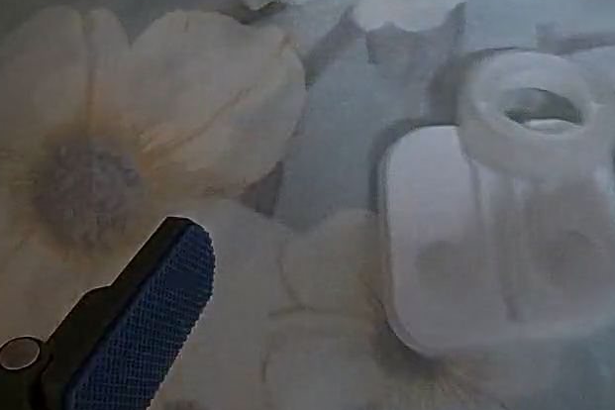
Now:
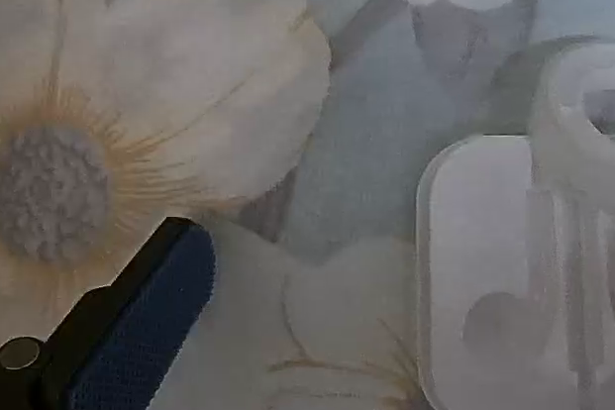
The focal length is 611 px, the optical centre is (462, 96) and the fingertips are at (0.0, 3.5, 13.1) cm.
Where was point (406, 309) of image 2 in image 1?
[374, 262]
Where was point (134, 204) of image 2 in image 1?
[160, 194]
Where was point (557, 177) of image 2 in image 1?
[482, 156]
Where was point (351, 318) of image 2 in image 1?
[332, 272]
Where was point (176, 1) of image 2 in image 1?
[184, 37]
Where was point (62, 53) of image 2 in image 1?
[95, 83]
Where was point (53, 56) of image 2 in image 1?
[88, 85]
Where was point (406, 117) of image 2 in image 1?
[365, 116]
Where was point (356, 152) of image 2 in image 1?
[328, 145]
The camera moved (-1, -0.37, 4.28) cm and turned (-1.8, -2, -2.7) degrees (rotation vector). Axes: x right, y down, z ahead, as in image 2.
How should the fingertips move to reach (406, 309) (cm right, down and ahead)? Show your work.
Same point in image 1: (374, 262)
Lens distortion: small
Corrected for the turn = (374, 262) rotated by (1.8, 2, 2.7) degrees = (389, 237)
Shift in y = 237 - 309 = -72 px
Pixels from centre = 237 - 96 = 141 px
Depth = (focal length * move down - pixels from centre * move ahead) / shift = (611 * (-0.37) - 141 * 4.28) / (-72) = (-226.07 - 603.48) / (-72) = -829.55 / (-72) = 11.5 cm
Right of the camera ≈ -1.1 cm
Down from the camera ≈ 4.2 cm
From the fingertips = (right, down, depth) - fingertips = (-1.1, 4.2, 11.5) - (0.0, 3.5, 13.1) = (-1.1, 0.7, -1.6) cm
Between the fingers? yes
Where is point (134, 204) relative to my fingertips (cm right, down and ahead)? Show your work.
Same point in image 1: (160, 194)
Lens distortion: large, but it mostly cancels out here
Corrected for the turn = (160, 194) rotated by (1.8, 2, 2.7) degrees = (184, 159)
Shift in x = 184 - 134 = 50 px
Pixels from centre = 184 - 462 = -278 px
Depth = (focal length * move right - pixels from centre * move ahead) / shift = (611 * (-1) - (-278) * 4.28) / 50 = (-611 - (-1189.84)) / 50 = 578.84 / 50 = 11.6 cm
Right of the camera ≈ -7.0 cm
Down from the camera ≈ 2.3 cm
From the fingertips = (right, down, depth) - fingertips = (-7.0, 2.3, 11.6) - (0.0, 3.5, 13.1) = (-7.0, -1.2, -1.5) cm
Between the fingers? no
